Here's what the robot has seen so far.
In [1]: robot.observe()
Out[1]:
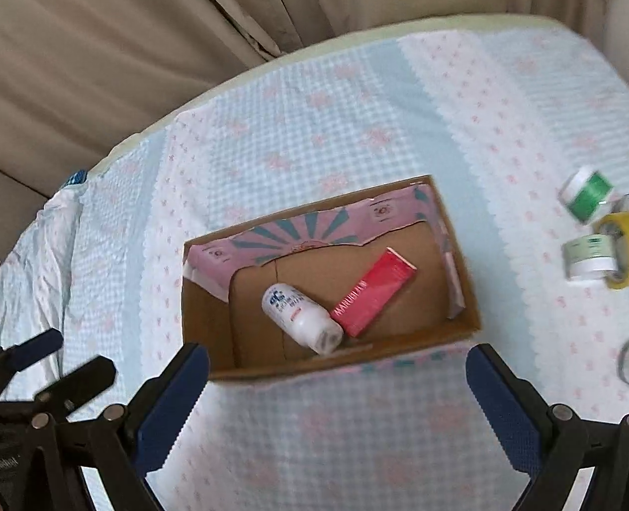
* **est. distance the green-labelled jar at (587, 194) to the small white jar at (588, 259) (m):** 0.09
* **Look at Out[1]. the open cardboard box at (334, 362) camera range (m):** 0.26
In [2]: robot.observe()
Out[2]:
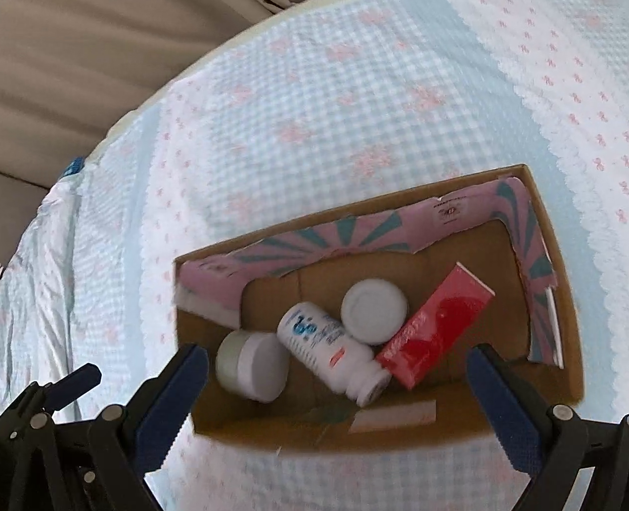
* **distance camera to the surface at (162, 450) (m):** 0.07
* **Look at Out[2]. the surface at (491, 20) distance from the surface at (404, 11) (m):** 0.13
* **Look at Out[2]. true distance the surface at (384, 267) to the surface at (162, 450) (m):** 0.25
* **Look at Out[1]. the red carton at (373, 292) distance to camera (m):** 0.33
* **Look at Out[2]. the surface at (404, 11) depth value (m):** 0.33
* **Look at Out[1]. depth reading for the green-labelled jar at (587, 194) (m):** 0.26
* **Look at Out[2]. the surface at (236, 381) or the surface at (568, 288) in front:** surface at (568, 288)
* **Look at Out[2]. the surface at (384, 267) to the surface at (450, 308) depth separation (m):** 0.07
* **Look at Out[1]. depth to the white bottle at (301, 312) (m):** 0.32
